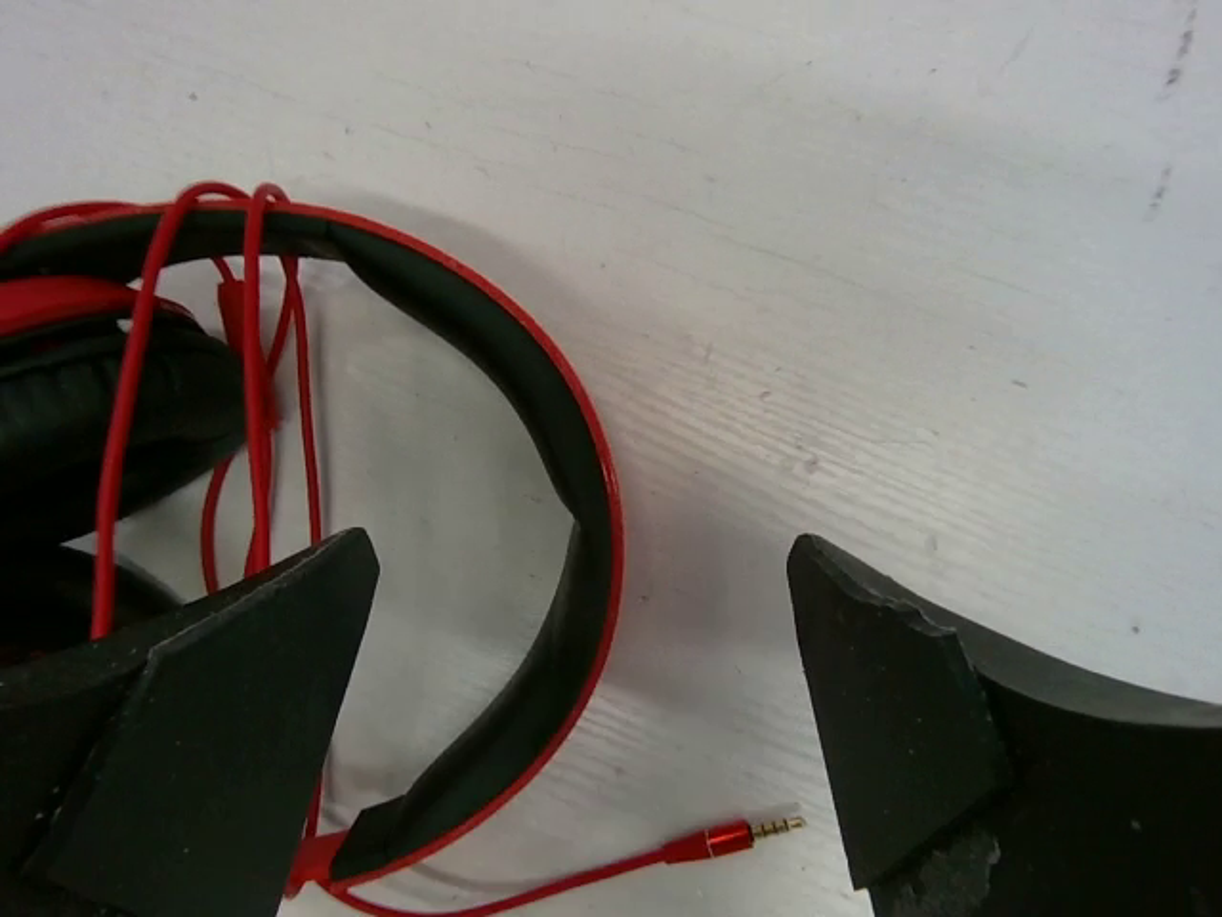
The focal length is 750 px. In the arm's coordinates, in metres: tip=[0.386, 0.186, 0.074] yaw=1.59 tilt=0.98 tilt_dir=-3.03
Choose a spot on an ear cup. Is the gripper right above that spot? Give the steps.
Ear cup: at (62, 367)
Where the gripper would land: (606, 549)
Offset right in the picture ≈ -0.109 m
Offset up in the picture ≈ 0.037 m
Picture right, in the arm's axes = (cos(yaw), sin(yaw)) = (cos(1.59), sin(1.59)) = (-0.019, 1.000)
Picture up, in the arm's axes = (-sin(yaw), cos(yaw)) = (-1.000, -0.019)
Move = offset right × picture right + offset up × picture up = -0.109 × (-0.019, 1.000) + 0.037 × (-1.000, -0.019) = (-0.035, -0.110) m
New position = tip + move = (0.386, 0.186) + (-0.035, -0.110) = (0.351, 0.076) m
Distance to move = √((-0.035)² + (-0.110)²) = 0.115 m
Lined up (within 0.02 m)? 0.115 ≥ 0.02, so no
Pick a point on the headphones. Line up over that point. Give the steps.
Headphones: at (73, 323)
Where the gripper would land: (606, 549)
Offset right in the picture ≈ -0.111 m
Offset up in the picture ≈ 0.047 m
Picture right, in the arm's axes = (cos(yaw), sin(yaw)) = (cos(1.59), sin(1.59)) = (-0.019, 1.000)
Picture up, in the arm's axes = (-sin(yaw), cos(yaw)) = (-1.000, -0.019)
Move = offset right × picture right + offset up × picture up = -0.111 × (-0.019, 1.000) + 0.047 × (-1.000, -0.019) = (-0.045, -0.112) m
New position = tip + move = (0.386, 0.186) + (-0.045, -0.112) = (0.341, 0.074) m
Distance to move = √((-0.045)² + (-0.112)²) = 0.121 m
Lined up already (within 0.02 m)? 0.121 ≥ 0.02, so no
